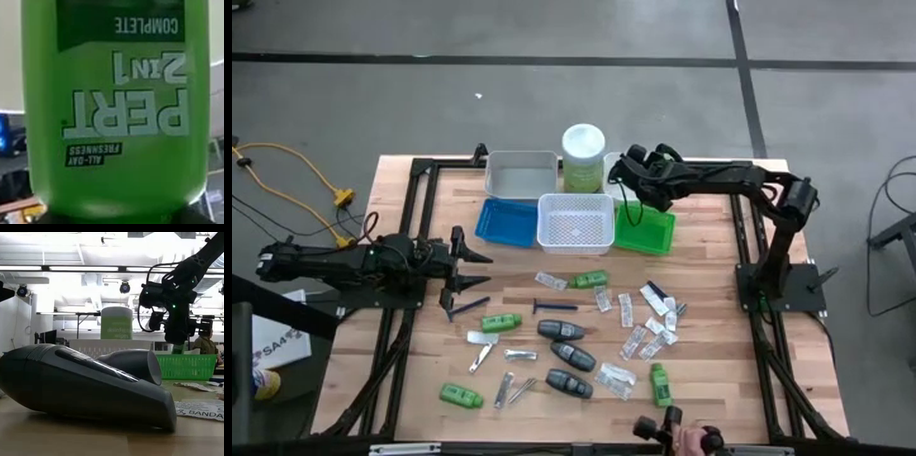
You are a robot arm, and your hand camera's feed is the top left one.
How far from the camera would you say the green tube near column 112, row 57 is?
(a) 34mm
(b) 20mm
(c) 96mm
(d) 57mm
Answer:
c
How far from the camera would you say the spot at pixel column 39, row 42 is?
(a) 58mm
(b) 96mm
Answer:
b
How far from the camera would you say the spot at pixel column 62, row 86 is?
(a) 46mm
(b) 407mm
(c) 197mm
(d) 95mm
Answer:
d
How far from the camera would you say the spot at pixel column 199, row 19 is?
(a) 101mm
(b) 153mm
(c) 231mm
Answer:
a
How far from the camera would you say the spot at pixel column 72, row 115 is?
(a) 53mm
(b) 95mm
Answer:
b
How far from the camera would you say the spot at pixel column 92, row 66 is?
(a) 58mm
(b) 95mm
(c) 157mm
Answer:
b
